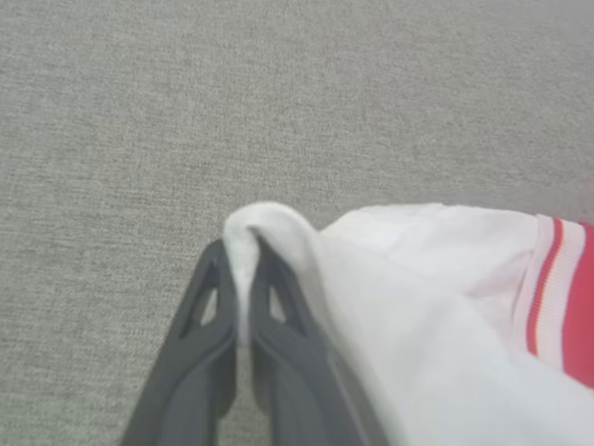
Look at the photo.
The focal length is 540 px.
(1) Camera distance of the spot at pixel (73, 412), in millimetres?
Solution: 142
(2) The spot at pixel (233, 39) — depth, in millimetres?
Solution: 266
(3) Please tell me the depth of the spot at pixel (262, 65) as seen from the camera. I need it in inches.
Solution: 10.1
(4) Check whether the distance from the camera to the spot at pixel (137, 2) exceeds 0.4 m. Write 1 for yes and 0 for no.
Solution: 0
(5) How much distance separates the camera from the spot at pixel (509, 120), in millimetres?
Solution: 265
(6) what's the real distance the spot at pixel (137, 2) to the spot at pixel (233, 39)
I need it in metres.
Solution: 0.058
